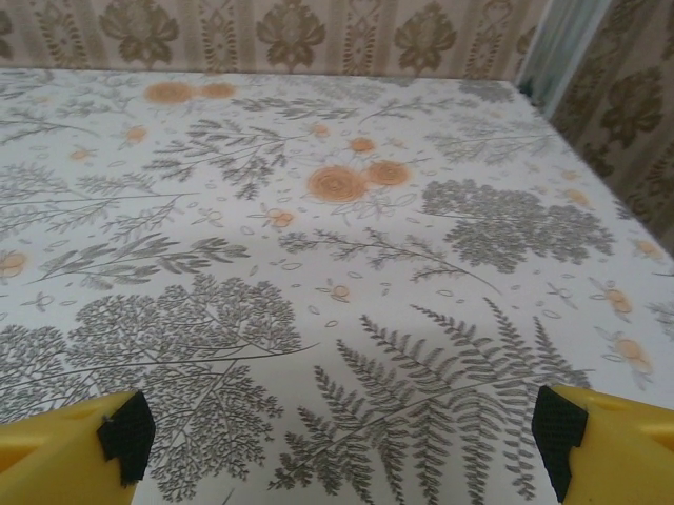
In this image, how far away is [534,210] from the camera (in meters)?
0.290

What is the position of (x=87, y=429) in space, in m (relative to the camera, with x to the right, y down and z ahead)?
(-0.045, 0.032, 0.072)

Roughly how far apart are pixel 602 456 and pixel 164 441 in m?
0.155

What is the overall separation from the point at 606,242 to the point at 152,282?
285 mm

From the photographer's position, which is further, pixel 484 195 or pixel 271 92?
pixel 271 92

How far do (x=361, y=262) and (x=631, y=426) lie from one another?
0.177 metres

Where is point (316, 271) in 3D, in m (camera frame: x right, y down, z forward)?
(-0.013, 0.011, 0.232)

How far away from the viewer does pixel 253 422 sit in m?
0.173

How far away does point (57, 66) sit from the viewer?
392 mm

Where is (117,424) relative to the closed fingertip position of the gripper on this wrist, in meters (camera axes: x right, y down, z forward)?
(-0.045, -0.002, -0.013)

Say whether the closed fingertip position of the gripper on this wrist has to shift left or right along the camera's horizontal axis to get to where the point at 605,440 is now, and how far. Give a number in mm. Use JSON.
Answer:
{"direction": "right", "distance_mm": 45}

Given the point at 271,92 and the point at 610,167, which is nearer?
the point at 271,92

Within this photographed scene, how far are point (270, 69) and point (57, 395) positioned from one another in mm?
361

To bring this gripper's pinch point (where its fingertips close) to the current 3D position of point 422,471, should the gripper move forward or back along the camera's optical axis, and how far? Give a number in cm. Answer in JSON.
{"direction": "forward", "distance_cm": 7.3}

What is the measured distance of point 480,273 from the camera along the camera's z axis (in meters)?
0.245

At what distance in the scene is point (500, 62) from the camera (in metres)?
0.462

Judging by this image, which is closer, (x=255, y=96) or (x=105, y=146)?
(x=105, y=146)

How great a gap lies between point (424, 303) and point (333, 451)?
9.3cm

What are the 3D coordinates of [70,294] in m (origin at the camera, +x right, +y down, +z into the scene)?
(-0.137, 0.021, 0.206)

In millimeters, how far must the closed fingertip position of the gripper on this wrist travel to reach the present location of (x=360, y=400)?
96

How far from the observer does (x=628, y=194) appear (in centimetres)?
37.8

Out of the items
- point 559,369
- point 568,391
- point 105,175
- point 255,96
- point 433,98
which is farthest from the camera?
point 433,98

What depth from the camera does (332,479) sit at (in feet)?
0.528

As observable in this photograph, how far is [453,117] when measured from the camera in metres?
0.372

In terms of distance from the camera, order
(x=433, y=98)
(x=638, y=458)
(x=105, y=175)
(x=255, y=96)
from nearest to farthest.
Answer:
(x=638, y=458), (x=105, y=175), (x=255, y=96), (x=433, y=98)

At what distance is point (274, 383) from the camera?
0.608 ft

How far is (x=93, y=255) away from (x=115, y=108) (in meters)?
0.160
